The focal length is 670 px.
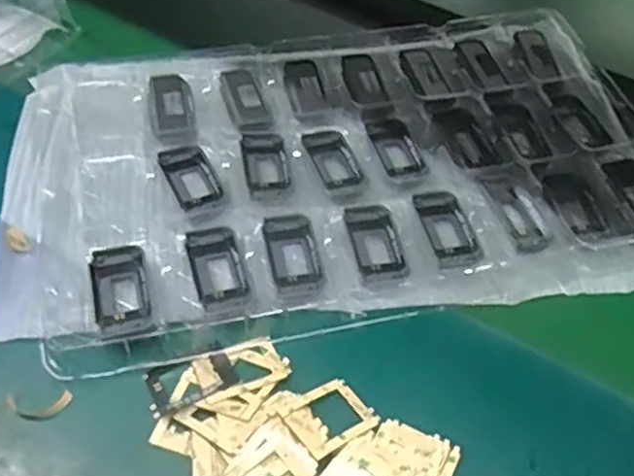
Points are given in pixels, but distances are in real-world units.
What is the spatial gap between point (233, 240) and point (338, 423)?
158 millimetres

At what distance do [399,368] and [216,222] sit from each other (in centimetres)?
17.4

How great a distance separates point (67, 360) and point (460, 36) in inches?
18.62

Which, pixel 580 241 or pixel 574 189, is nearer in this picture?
pixel 580 241

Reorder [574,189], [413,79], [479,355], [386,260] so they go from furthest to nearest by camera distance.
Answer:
[413,79], [574,189], [386,260], [479,355]

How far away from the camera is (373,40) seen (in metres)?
0.654

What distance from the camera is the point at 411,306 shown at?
1.544 feet

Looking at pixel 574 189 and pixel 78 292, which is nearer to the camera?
pixel 78 292

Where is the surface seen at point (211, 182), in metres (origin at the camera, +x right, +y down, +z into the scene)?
(-0.084, -0.044, 0.535)

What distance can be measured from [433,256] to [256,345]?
146 millimetres

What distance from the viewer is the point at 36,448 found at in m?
0.407

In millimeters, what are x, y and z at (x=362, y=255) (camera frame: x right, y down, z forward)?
(33, 13, 492)

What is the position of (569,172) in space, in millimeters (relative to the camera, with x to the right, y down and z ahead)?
(214, -56, 565)

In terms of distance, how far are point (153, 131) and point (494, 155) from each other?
288 mm

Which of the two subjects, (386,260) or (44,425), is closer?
(44,425)

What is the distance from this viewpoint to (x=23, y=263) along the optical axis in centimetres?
48.4

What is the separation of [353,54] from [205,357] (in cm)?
34.6

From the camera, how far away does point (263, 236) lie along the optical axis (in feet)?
1.643

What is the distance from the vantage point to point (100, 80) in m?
0.609

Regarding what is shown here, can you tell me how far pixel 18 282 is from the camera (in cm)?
47.2

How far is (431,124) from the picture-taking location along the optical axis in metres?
0.590

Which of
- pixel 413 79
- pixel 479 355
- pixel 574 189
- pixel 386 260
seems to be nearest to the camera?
pixel 479 355

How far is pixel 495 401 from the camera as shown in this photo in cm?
42.4
